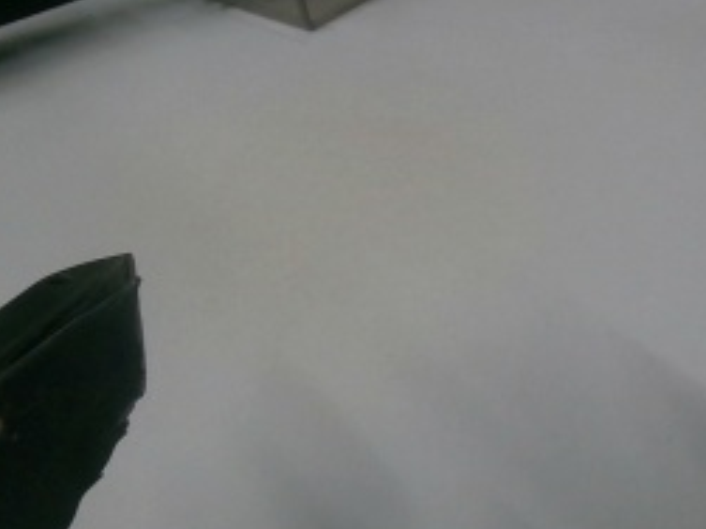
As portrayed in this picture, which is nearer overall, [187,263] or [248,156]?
[187,263]

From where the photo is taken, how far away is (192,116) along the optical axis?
1.043 feet

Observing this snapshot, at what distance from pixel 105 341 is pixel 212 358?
11.7cm

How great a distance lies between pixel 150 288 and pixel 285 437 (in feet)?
0.289

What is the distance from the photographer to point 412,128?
0.268 metres

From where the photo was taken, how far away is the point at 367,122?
0.279m

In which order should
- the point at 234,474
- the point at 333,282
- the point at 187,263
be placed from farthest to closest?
the point at 187,263, the point at 333,282, the point at 234,474

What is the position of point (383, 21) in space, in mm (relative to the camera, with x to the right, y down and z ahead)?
(19, -147, 363)

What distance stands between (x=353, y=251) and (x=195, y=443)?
0.082 metres

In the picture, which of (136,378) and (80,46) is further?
(80,46)

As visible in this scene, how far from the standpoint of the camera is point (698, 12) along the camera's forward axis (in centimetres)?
29.4

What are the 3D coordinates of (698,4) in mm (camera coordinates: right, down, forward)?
(178, -134, 301)

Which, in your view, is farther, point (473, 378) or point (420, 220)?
point (420, 220)

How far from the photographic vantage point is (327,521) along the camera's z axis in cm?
14.7

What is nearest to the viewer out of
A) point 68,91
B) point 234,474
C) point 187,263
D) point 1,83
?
point 234,474

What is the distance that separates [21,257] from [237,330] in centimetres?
11.6

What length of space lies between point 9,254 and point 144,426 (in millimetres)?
126

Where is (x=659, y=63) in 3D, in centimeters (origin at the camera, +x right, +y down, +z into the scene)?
(13.8, -9.1, 26.6)

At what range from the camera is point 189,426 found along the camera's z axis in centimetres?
17.6

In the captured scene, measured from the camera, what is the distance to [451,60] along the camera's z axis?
0.307 metres

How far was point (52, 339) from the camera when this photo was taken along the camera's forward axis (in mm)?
68

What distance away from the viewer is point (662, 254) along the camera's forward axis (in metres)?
0.185

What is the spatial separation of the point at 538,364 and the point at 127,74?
31.9 centimetres
